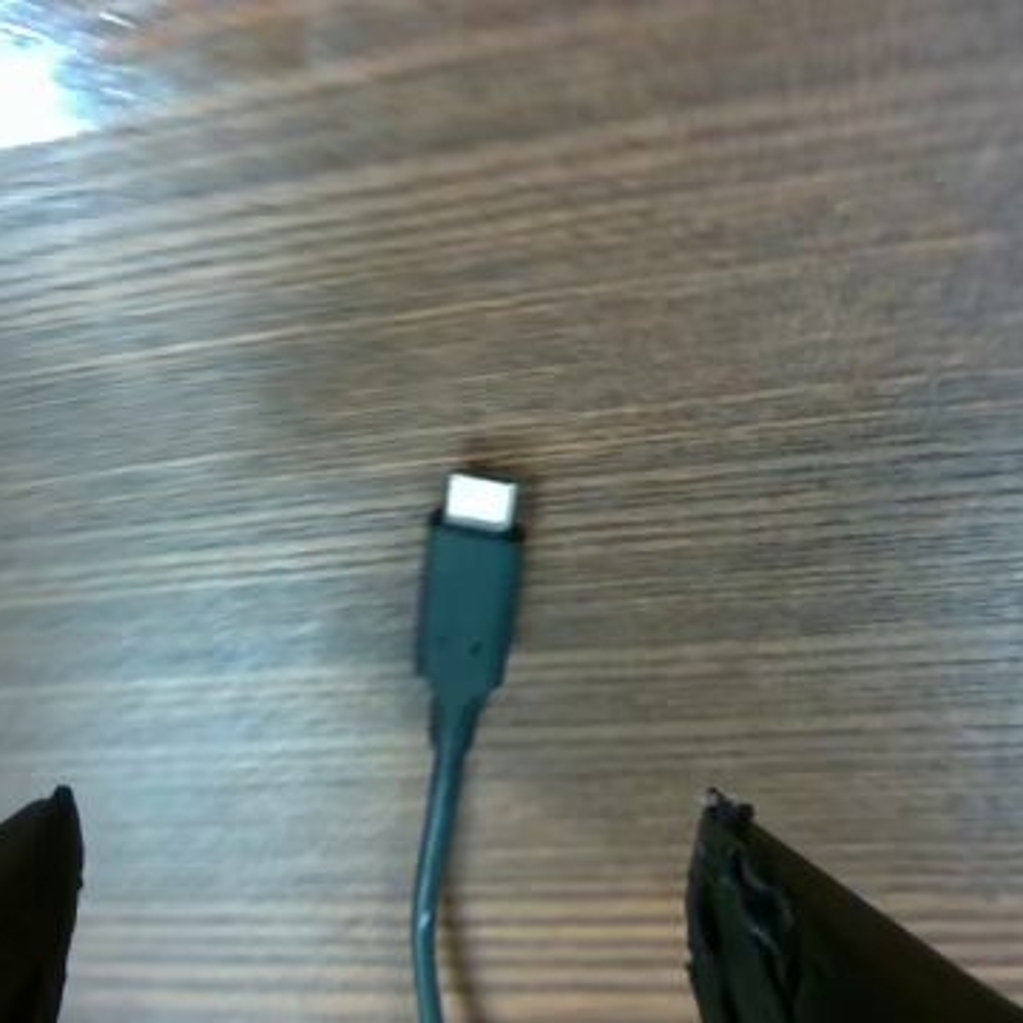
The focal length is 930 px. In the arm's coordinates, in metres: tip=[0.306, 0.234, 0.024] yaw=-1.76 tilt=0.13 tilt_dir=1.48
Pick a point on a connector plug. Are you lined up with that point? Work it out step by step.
Connector plug: at (473, 581)
Going straight down, the gripper lands at: (417, 666)
Error right in the picture ≈ 0.007 m
Error up in the picture ≈ 0.013 m
Picture right, in the arm's axes = (cos(yaw), sin(yaw)) = (cos(-1.76), sin(-1.76)) = (-0.188, -0.982)
Picture up, in the arm's axes = (-sin(yaw), cos(yaw)) = (0.982, -0.188)
Move = error right * picture right + error up * picture up = 0.007 * (-0.188, -0.982) + 0.013 * (0.982, -0.188) = (0.011, -0.009) m
Goal = tip + move = (0.306, 0.234) + (0.011, -0.009) = (0.317, 0.225) m
Distance to move = sqrt(0.011^2 + (-0.009)^2) = 0.014 m
Lined up (within 0.02 m)? 0.014 < 0.02, so yes
